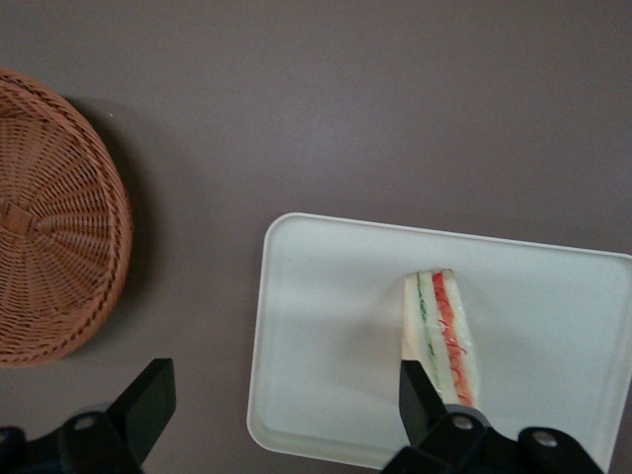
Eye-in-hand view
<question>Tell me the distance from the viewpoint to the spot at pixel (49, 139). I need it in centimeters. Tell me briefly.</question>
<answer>39.1 centimeters, roughly.</answer>
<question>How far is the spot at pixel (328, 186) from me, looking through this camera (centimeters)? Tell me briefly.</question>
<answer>Approximately 38.7 centimeters.</answer>
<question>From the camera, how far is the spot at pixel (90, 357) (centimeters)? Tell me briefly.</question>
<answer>That's 43.6 centimeters.</answer>
